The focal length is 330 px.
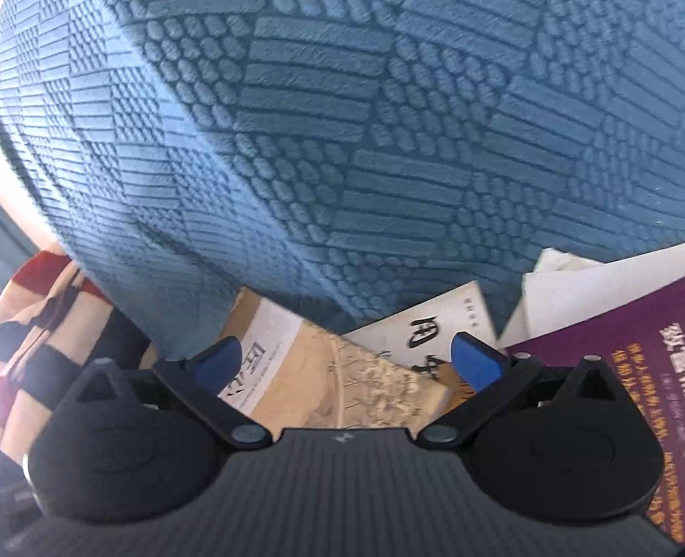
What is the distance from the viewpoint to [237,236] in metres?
0.26

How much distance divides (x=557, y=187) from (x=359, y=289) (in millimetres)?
144

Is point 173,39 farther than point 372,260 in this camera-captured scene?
No

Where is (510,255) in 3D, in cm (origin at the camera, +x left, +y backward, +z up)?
(-10.6, -18.6, 1.4)

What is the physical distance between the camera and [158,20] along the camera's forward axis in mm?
109

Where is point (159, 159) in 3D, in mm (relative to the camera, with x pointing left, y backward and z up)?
(147, -217, 93)

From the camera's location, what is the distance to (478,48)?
0.370ft

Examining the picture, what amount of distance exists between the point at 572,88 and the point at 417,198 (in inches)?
4.30

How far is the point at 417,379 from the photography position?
0.535 feet

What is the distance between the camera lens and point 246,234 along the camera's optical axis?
0.25 metres

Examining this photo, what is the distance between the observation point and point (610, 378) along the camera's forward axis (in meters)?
0.07

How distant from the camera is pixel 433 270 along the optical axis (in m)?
0.20

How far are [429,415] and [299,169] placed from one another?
0.14 metres

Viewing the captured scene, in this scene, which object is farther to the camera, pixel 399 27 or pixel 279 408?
pixel 279 408

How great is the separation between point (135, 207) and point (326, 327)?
0.21 m

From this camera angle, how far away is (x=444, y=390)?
152 mm

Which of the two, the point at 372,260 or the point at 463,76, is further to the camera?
the point at 372,260
